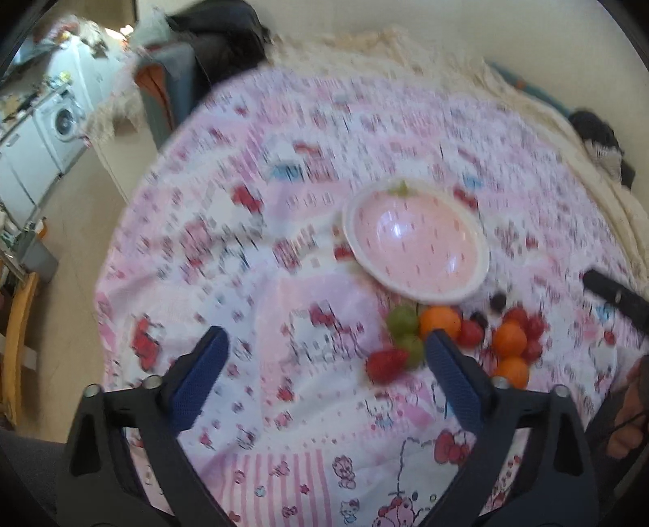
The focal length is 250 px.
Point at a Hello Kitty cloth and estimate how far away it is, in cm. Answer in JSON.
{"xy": [228, 235], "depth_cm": 26.5}
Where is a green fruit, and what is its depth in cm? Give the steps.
Location: (402, 321)
Opposite edges: (386, 325), (417, 316)
Size in pixels = sqrt((417 - 386)^2 + (325 - 316)^2) = 32 px
Real size: about 3.0 cm
Depth = focal length * real size / size in pixels = 250 * 3.0 / 32 = 23.4 cm
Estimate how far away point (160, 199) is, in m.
0.267
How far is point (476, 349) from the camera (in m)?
0.213
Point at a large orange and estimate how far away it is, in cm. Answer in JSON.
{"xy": [438, 317], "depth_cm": 21.3}
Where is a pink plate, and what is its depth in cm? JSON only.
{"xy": [420, 242], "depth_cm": 30.9}
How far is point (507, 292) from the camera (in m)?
0.259
